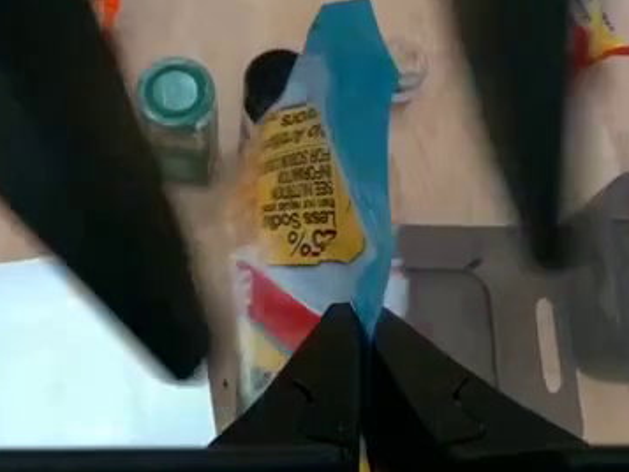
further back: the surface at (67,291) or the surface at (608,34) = the surface at (608,34)
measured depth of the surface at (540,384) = 0.41 meters
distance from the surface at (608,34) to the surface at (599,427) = 0.30 meters
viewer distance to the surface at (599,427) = 0.41 meters
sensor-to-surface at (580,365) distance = 0.42 meters
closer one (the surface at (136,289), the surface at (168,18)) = the surface at (136,289)
